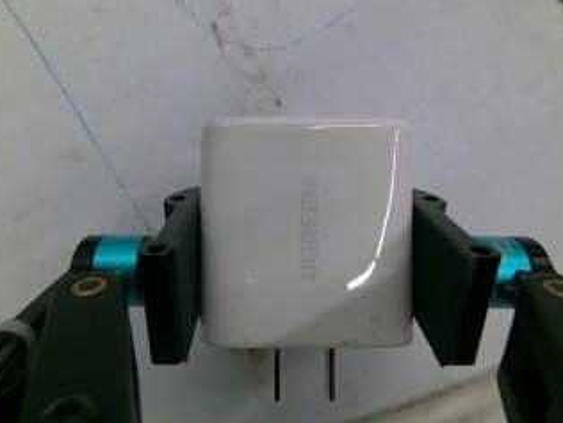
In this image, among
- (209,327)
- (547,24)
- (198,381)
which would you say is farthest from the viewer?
(547,24)

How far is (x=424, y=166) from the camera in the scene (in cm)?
13.2

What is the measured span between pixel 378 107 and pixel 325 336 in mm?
84

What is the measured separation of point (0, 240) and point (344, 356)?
0.120 meters

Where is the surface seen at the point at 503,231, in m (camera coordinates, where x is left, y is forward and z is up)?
(-0.073, 0.130, -0.006)

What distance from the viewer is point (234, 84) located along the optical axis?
0.440 feet

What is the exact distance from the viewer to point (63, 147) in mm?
129

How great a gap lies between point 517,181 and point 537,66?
0.043 m

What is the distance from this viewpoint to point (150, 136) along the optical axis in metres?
0.131

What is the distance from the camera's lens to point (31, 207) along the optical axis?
0.415 ft

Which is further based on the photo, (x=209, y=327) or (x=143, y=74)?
(x=143, y=74)

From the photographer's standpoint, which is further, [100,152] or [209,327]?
[100,152]

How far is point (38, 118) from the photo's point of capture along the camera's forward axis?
130mm

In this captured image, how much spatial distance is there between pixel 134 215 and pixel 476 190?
0.377 ft

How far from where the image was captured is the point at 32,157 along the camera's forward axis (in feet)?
0.422

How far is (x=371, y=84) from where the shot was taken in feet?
0.446

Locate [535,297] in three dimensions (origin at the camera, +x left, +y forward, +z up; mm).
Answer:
(-44, 69, -15)

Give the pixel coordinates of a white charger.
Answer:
(303, 234)
